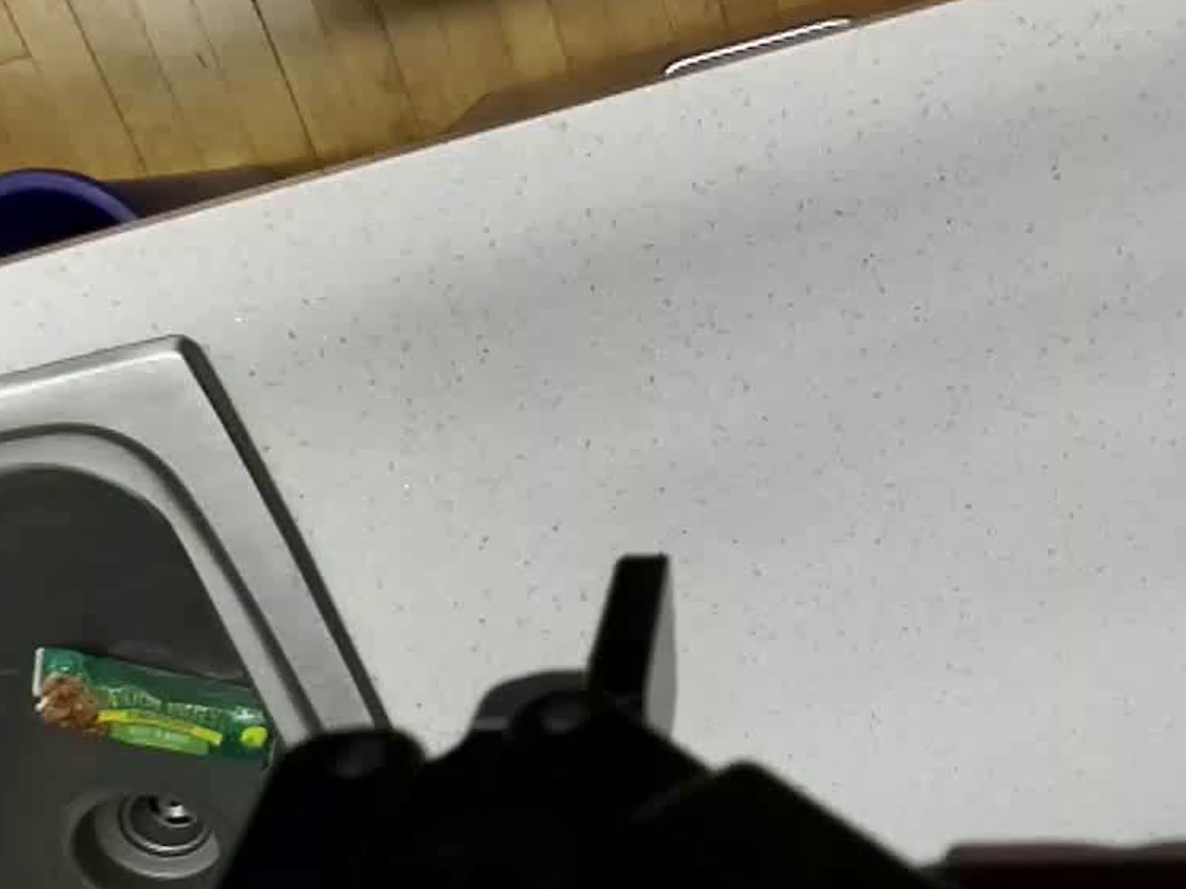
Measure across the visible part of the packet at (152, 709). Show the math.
Real size ≈ 4.5 cm
Endpoints: (145, 748), (161, 668)
Size in the image = √((161 − 145)² + (748 − 668)²) = 82 px
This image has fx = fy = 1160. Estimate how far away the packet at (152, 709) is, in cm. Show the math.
Distance from the camera = focal length × real size / size in the image = 1160 × 4.5 / 82 = 63.7 cm
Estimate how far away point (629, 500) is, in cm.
51.8
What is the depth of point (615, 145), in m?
0.459
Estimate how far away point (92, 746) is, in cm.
67.8
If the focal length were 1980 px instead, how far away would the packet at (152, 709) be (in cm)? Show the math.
Distance from the camera = focal length × real size / size in the image = 1980 × 4.5 / 82 = 108.7 cm
